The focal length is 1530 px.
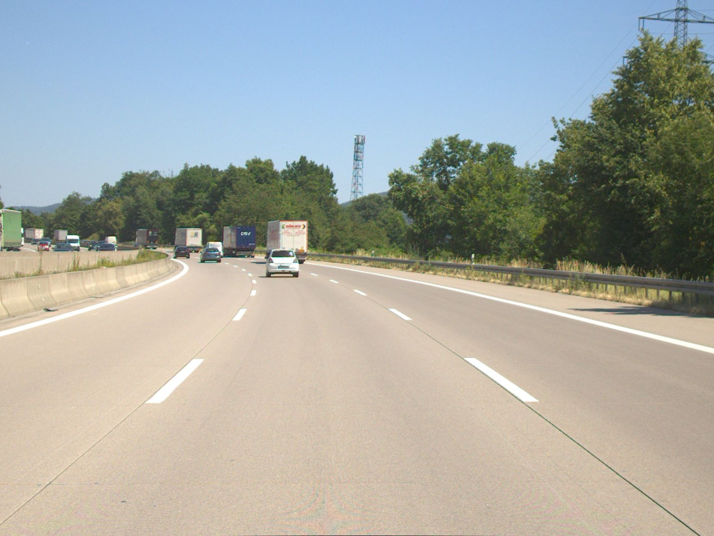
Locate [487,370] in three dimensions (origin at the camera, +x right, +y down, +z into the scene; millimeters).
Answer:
(1654, 1284, 19355)

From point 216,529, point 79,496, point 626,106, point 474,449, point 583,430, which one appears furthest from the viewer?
point 626,106

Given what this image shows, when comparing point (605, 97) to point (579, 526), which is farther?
point (605, 97)

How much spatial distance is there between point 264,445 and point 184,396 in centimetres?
400

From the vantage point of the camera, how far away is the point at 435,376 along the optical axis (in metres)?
18.2

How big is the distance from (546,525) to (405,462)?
2646 mm

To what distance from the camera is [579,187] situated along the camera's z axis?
77.7 metres

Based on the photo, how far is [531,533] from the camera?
27.1 ft

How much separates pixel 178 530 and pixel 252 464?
2.55 meters

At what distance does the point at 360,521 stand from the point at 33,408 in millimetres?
6818

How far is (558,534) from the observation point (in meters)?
8.13

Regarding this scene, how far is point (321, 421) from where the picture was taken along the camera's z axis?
1383 cm

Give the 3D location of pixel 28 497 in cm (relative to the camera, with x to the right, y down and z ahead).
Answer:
(-202, 140, 941)

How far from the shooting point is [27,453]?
11541 mm

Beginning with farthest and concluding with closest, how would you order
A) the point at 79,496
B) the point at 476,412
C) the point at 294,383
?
the point at 294,383, the point at 476,412, the point at 79,496

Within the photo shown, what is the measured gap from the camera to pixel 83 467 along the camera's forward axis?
10.7 metres

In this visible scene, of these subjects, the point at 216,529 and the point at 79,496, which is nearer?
the point at 216,529

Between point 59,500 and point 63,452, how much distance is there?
2.16 metres

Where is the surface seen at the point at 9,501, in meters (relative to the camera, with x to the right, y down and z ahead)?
(-2.12, 1.41, 9.33)

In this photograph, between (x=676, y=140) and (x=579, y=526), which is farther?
(x=676, y=140)

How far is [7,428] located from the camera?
13.1 metres

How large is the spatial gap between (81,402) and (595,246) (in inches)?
2389

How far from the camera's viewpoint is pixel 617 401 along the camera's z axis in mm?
15441
